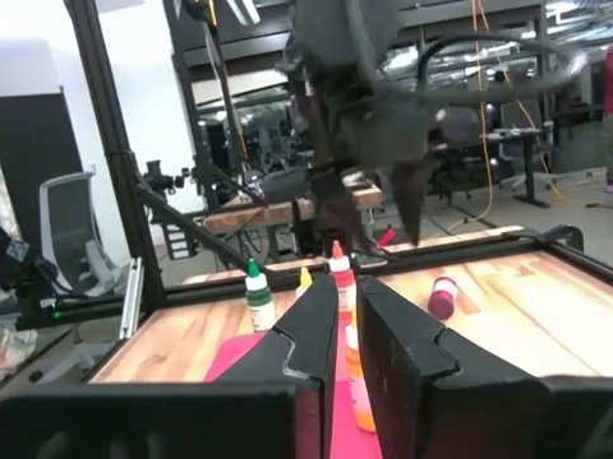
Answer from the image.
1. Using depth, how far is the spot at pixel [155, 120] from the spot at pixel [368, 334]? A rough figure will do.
approximately 3.9 m
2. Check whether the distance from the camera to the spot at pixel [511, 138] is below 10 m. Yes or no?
yes
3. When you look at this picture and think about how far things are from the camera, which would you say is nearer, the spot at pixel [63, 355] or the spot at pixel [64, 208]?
the spot at pixel [64, 208]
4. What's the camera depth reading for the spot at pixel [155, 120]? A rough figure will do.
approximately 3.6 m
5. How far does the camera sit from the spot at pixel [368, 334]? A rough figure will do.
approximately 0.1 m
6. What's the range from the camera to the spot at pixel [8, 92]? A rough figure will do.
approximately 3.2 m
